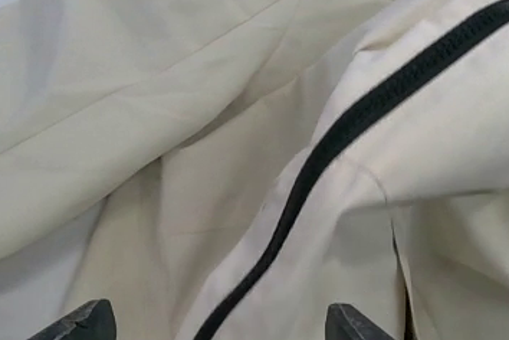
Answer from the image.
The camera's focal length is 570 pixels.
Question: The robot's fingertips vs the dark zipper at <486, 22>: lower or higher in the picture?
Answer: lower

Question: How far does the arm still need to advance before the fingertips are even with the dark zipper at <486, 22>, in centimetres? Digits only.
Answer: 10.9

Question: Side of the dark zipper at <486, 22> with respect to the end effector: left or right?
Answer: right

